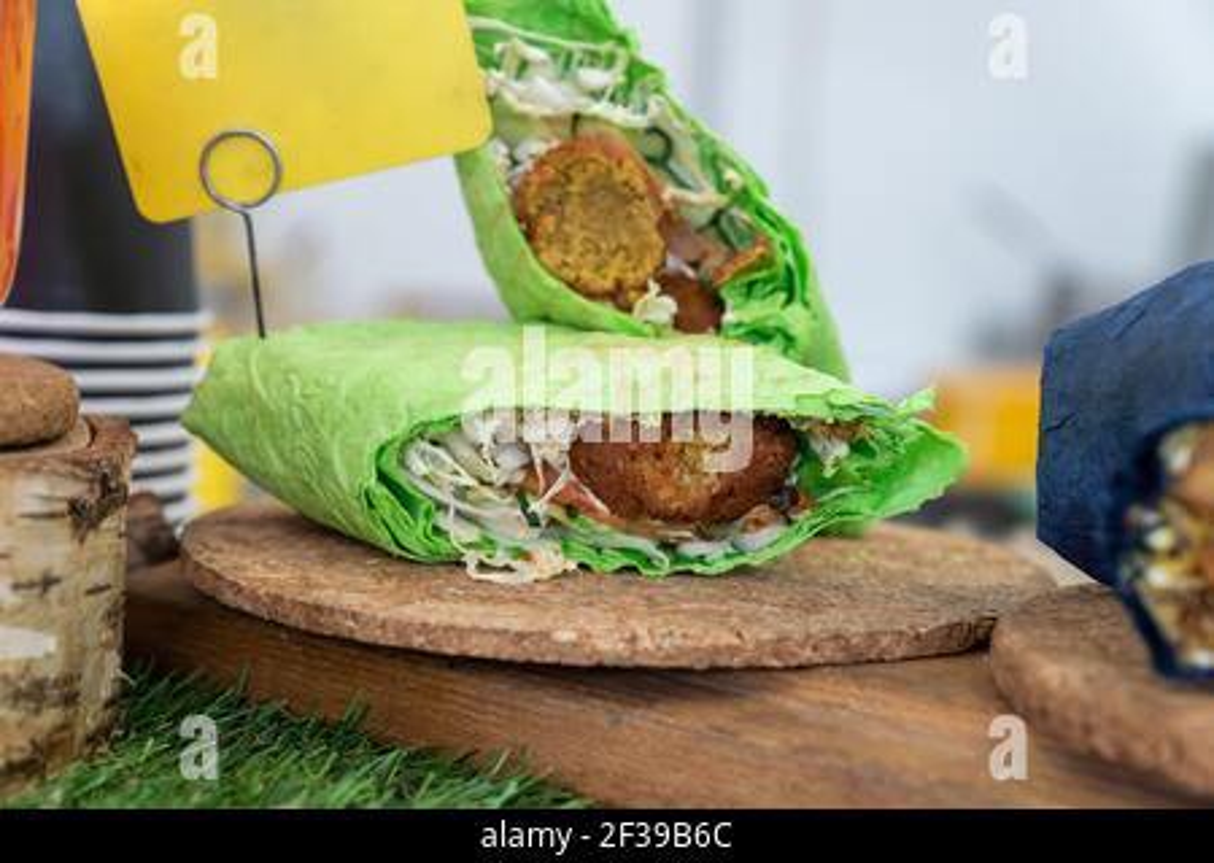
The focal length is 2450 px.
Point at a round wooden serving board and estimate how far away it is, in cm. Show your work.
Pixel: (621, 610)
Opposite edges: (192, 578), (1050, 586)
Span in the image = √((1050 − 192)² + (586 − 578)²) = 858 px
Real span ≈ 17.5 cm
Depth = focal length × real span ÷ span in the image = 2450 × 17.5 ÷ 858 = 50.0 cm
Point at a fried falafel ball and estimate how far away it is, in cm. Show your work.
Pixel: (683, 470)
Opposite edges: (573, 470), (791, 467)
Span in the image = √((791 − 573)² + (470 − 467)²) = 218 px
Real span ≈ 4.7 cm
Depth = focal length × real span ÷ span in the image = 2450 × 4.7 ÷ 218 = 52.8 cm
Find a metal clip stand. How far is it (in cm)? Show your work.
Pixel: (244, 203)
Opposite edges: (236, 130), (263, 338)
Span in the image = √((263 − 236)² + (338 − 130)²) = 210 px
Real span ≈ 4.7 cm
Depth = focal length × real span ÷ span in the image = 2450 × 4.7 ÷ 210 = 54.8 cm
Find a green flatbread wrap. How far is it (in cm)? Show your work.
Pixel: (470, 478)
Opposite edges: (184, 419), (961, 467)
Span in the image = √((961 − 184)² + (467 − 419)²) = 778 px
Real span ≈ 16.8 cm
Depth = focal length × real span ÷ span in the image = 2450 × 16.8 ÷ 778 = 52.9 cm
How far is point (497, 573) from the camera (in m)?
0.517
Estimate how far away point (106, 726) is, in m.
0.478
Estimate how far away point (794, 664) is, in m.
0.480
